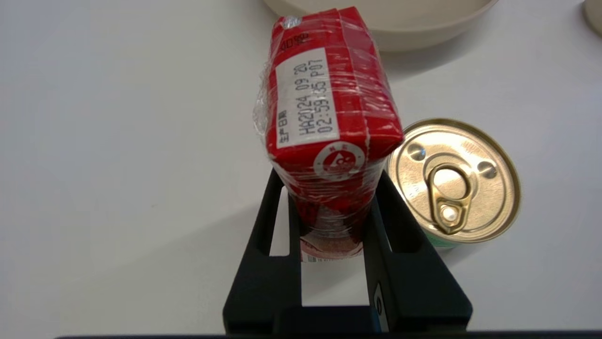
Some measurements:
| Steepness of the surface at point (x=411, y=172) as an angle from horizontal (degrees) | 3 |
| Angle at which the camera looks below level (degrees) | 64 |
